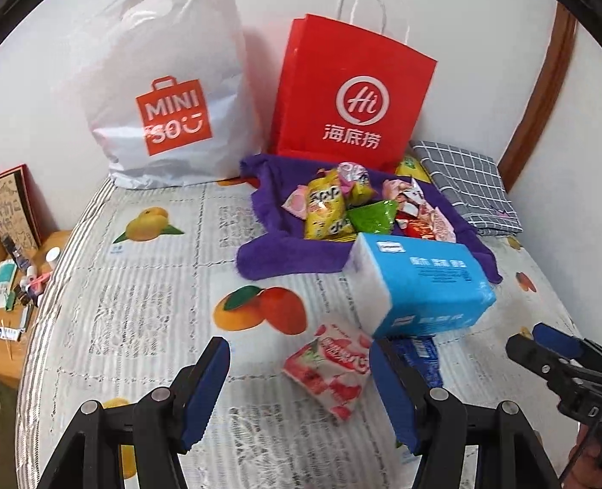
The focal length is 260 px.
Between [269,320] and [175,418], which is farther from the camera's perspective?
[269,320]

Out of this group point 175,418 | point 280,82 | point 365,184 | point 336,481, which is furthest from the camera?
point 280,82

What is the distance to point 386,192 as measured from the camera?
0.385 meters

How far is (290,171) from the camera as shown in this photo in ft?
1.323

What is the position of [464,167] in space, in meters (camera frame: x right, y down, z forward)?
(0.394, -0.198, 0.534)

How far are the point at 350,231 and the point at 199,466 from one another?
282 millimetres

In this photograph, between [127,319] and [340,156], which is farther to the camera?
[340,156]

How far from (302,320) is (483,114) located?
2.249ft

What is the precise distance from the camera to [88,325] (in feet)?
0.558

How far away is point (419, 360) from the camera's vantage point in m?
0.190

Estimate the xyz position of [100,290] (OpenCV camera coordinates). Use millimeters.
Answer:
(-196, 39, 199)

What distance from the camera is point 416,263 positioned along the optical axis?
0.741 ft

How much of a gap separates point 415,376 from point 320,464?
0.390 ft

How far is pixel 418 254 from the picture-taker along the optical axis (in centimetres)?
23.7

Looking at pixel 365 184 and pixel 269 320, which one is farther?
pixel 365 184

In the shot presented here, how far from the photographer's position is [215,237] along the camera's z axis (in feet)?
0.936

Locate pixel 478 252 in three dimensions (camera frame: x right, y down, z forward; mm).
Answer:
(261, 4, 325)

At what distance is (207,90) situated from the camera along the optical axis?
0.269 metres

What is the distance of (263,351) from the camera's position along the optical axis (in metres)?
0.195

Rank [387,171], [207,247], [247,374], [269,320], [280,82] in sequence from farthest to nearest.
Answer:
[387,171] > [280,82] > [207,247] > [269,320] > [247,374]

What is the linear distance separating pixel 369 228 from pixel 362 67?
24.1cm

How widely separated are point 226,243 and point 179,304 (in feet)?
0.294

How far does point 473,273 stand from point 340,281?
0.148 m
